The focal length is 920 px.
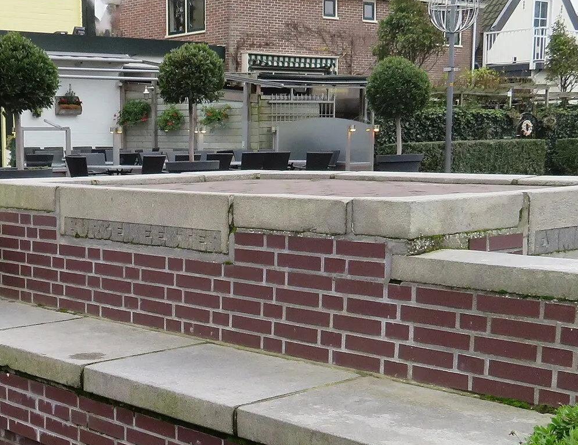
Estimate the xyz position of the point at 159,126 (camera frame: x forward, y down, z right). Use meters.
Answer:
(26.03, -2.73, -3.64)

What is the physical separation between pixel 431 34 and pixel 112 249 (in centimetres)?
2463

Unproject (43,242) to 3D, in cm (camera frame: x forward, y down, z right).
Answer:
(542, 11, -144)

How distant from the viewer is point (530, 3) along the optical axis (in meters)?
36.4

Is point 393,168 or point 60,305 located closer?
point 60,305

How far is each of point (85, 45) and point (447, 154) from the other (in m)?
9.36

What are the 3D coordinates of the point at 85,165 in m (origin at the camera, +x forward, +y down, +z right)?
(14.84, -0.92, -3.28)

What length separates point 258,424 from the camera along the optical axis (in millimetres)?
3229

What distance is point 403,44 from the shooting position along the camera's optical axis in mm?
28006

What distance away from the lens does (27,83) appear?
1305 cm

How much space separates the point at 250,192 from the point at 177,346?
160cm

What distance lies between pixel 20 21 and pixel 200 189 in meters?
24.8

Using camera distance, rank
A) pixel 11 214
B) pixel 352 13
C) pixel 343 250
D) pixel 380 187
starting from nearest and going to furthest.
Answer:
pixel 343 250 → pixel 11 214 → pixel 380 187 → pixel 352 13

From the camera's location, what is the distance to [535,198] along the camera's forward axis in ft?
14.0

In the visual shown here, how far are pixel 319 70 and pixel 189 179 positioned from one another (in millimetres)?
23381

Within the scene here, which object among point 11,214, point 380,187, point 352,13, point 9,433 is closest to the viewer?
point 9,433

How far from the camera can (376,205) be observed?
367 cm

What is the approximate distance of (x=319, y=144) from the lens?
24178mm

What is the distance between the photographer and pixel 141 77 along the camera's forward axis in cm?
2214

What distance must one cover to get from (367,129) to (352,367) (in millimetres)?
19846

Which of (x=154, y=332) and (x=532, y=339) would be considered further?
(x=154, y=332)

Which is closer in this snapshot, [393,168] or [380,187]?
[380,187]

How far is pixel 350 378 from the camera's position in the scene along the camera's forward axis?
12.2 ft
